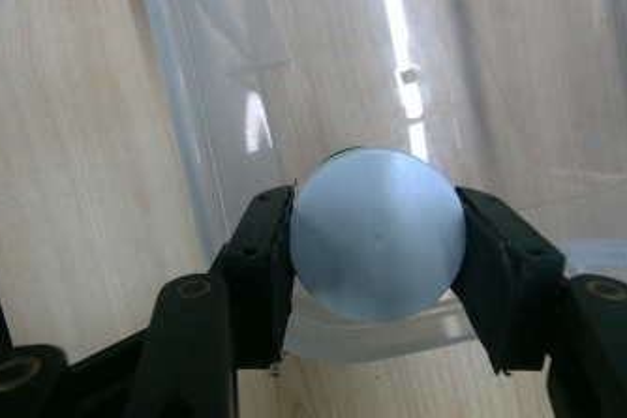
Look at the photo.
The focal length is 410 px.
**open gripper how much for the white ball (cm)?**
approx. 3.7 centimetres

**Please tell me the depth of the white ball as seen from the camera. Measure in cm.**
approx. 8.5 centimetres

